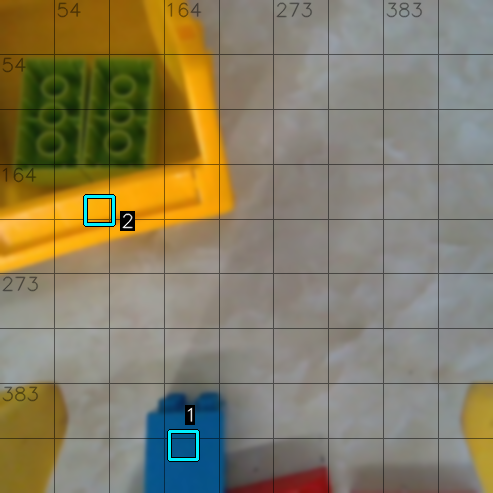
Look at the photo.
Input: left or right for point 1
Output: left
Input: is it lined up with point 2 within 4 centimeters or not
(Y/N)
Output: N
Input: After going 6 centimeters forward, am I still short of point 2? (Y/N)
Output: Y
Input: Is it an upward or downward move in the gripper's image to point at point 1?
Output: down
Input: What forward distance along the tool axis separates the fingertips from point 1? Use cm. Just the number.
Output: 4.5
